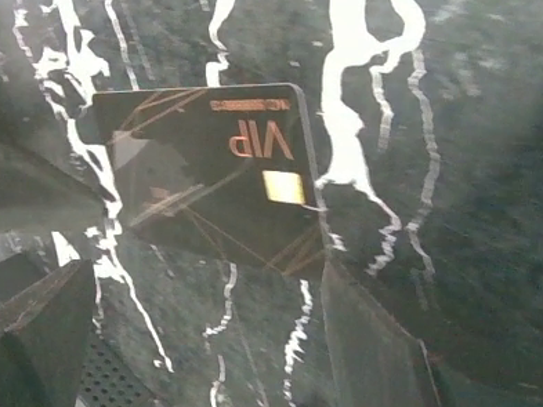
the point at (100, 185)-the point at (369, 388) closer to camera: the point at (369, 388)
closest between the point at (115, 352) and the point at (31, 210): the point at (31, 210)
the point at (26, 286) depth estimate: 10.6 in
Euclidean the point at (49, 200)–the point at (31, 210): 0.3 in
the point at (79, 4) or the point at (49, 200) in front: the point at (79, 4)
